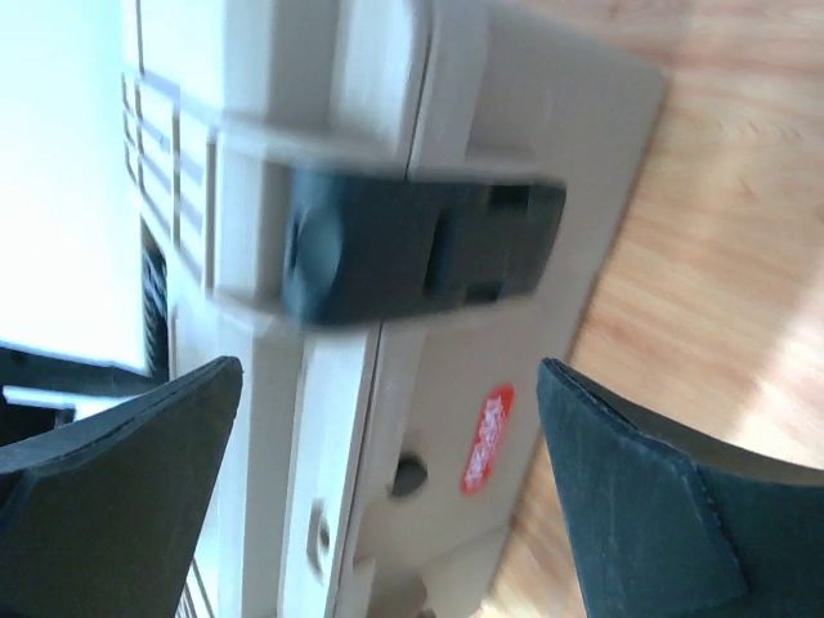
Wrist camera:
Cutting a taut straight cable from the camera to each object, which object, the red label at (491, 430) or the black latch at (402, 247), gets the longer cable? The red label
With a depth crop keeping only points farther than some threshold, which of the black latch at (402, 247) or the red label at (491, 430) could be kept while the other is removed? The red label
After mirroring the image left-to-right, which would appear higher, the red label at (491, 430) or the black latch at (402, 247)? The black latch
